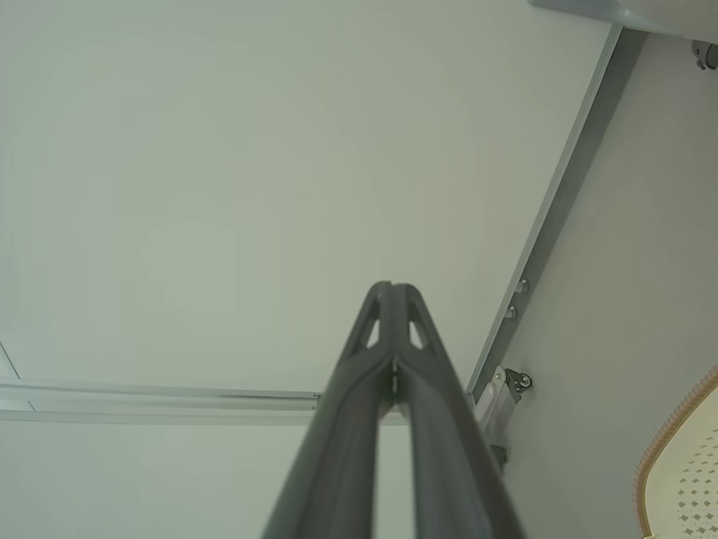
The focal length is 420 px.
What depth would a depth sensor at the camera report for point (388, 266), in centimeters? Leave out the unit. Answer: 89.1
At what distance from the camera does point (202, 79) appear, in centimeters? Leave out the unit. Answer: 66.8
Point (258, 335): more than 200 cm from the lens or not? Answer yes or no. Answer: No.
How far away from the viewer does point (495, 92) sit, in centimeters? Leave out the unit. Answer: 68.4
